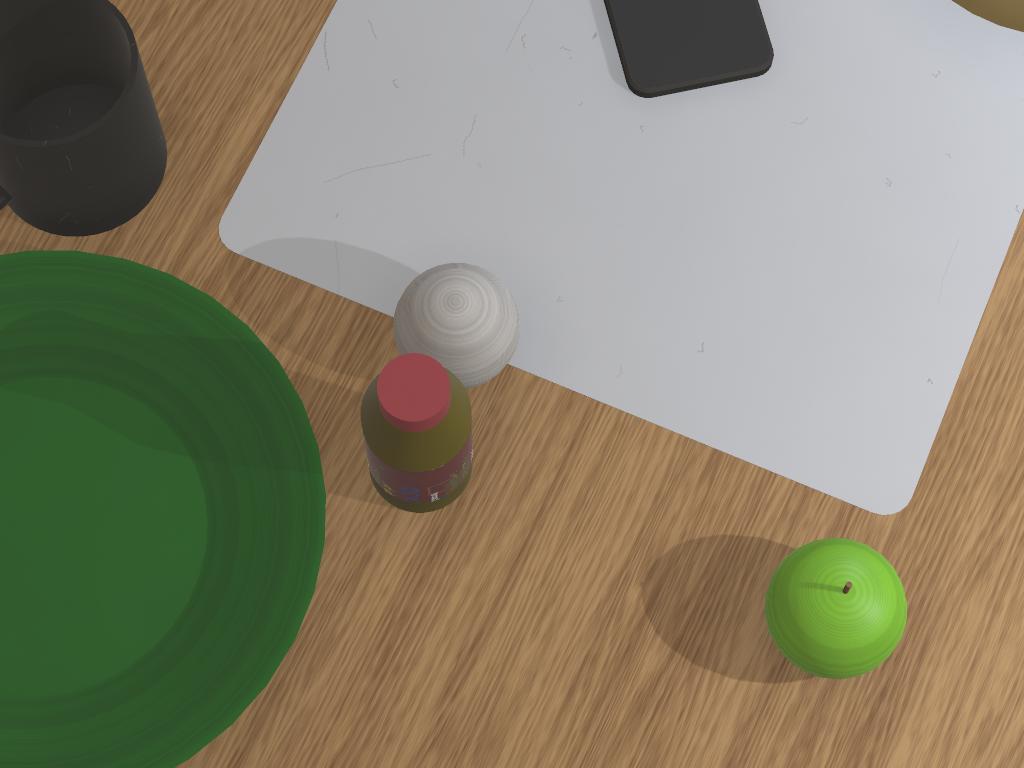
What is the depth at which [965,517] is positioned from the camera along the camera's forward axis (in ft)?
3.190

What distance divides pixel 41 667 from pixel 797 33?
0.467m

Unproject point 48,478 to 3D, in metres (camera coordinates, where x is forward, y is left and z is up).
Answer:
(0.970, 0.207, -0.042)

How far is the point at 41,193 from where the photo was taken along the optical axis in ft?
3.200

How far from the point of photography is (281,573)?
941 mm

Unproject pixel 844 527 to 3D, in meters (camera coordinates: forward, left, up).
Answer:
(0.970, -0.149, -0.064)

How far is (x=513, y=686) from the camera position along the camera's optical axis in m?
0.943

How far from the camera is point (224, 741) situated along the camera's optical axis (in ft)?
3.061

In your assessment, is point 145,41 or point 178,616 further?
point 145,41

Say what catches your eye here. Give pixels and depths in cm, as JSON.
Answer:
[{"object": "bottle", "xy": [417, 434], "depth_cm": 89.7}]

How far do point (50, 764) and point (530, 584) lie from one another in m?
0.220

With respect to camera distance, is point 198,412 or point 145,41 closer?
point 198,412

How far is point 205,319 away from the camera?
0.979 metres

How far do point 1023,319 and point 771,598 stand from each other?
196 millimetres

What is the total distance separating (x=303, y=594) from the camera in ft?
3.056

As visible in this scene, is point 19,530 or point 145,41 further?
point 145,41

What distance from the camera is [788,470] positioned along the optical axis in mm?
979

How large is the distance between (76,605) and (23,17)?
0.870ft
